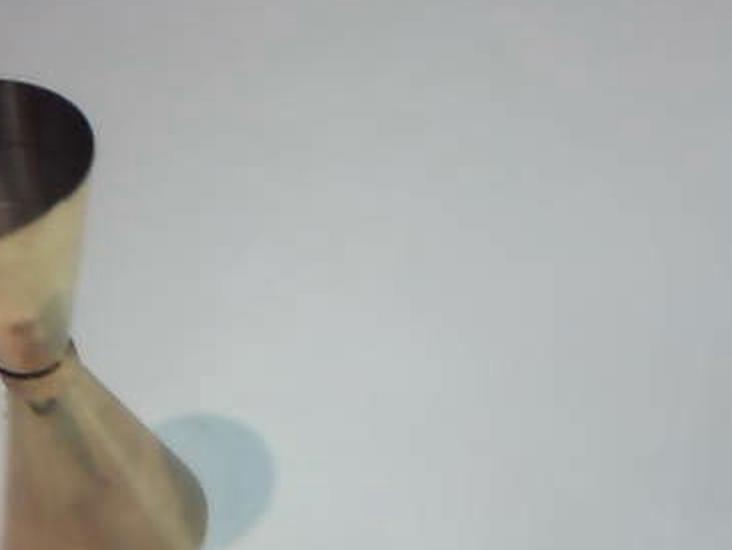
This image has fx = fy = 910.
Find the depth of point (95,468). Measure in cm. about 19.8 centimetres
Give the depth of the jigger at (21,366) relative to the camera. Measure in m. about 0.175 metres
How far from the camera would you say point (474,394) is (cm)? about 27.0 centimetres
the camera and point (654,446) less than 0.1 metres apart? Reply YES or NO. NO
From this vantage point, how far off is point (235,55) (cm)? about 39.4 centimetres
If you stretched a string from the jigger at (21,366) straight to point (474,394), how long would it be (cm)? about 13.8 centimetres
